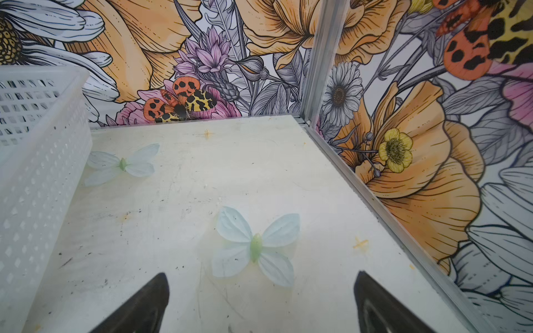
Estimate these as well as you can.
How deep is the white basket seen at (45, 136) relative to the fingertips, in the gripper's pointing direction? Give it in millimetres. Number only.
114
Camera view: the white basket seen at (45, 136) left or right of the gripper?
left
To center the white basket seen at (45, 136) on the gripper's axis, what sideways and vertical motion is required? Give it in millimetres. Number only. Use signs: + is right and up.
[-203, 38]
